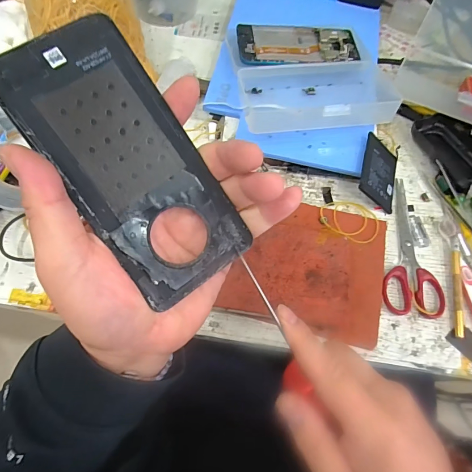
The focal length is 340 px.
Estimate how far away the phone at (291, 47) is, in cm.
45.1
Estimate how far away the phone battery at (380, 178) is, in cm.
41.2
